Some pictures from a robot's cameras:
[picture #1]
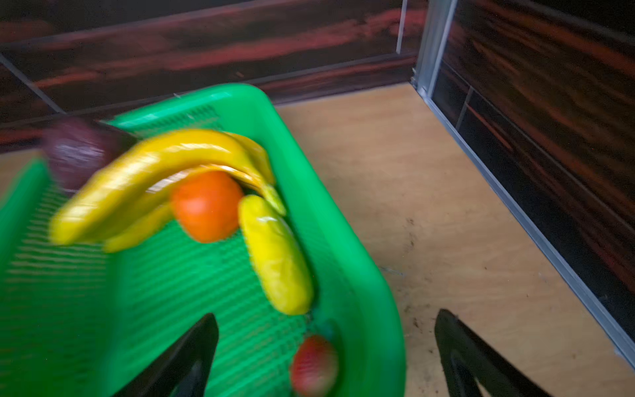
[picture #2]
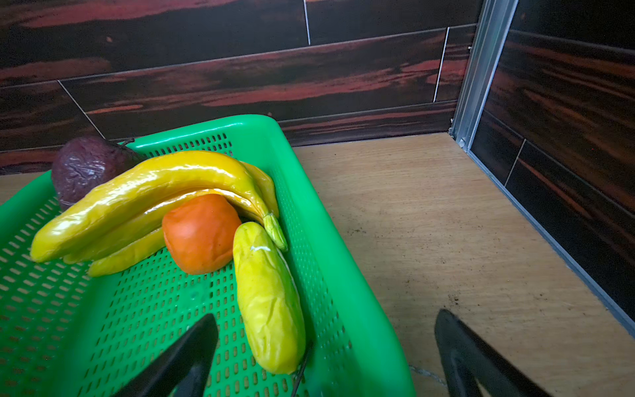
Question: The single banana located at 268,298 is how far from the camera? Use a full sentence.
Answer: The camera is separated from the single banana located at 268,298 by 0.152 m.

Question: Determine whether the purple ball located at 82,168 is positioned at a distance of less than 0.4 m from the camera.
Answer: yes

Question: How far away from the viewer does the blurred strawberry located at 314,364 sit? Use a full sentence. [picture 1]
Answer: The blurred strawberry located at 314,364 has a depth from the camera of 0.157 m.

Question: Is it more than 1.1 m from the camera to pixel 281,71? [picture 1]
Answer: no

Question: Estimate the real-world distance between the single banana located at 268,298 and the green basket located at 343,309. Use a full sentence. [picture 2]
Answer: Measured point to point, the single banana located at 268,298 and the green basket located at 343,309 are 0.065 m apart.

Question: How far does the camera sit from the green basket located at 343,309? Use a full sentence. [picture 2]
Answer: In camera coordinates, the green basket located at 343,309 has a depth of 0.109 m.

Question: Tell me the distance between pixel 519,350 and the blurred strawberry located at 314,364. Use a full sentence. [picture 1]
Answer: distance from pixel 519,350 to the blurred strawberry located at 314,364 is roughly 0.170 m

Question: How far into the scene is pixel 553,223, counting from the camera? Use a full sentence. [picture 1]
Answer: Pixel 553,223 appears at a camera distance of 0.261 m.

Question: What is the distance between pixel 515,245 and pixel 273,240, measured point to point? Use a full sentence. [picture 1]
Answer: The 3D distance between pixel 515,245 and pixel 273,240 comes to 0.251 m.

